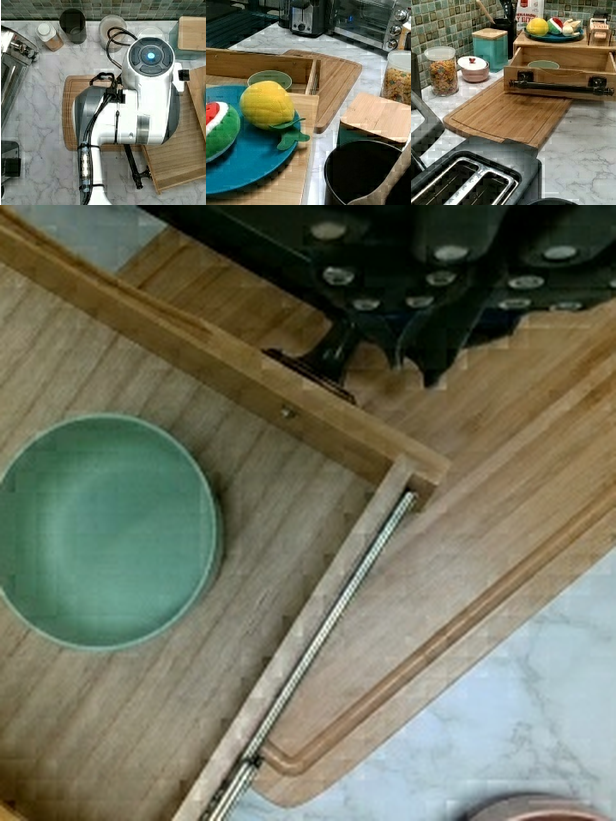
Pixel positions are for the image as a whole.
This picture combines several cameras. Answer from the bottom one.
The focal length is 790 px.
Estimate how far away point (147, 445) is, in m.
0.40
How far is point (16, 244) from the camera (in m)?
0.39
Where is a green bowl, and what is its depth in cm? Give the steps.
Pixel: (103, 534)
Endpoints: (22, 451), (182, 611)
Size in the image = √((182 - 22)² + (611 - 451)²) = 226 px
Physical size ≈ 11.3 cm
Depth = focal length · physical size / size in the image = 790 · 11.3 / 226 = 39.5 cm
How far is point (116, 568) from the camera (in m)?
0.42
